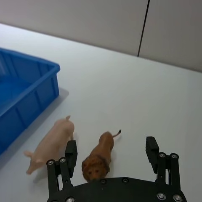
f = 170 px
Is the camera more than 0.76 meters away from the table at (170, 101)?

no

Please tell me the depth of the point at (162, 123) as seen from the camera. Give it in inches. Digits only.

12.8

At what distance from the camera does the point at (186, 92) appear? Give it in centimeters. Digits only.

39.8

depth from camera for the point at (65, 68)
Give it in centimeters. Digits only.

46.0

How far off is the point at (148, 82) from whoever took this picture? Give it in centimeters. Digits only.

42.4

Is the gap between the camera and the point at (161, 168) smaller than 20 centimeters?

yes

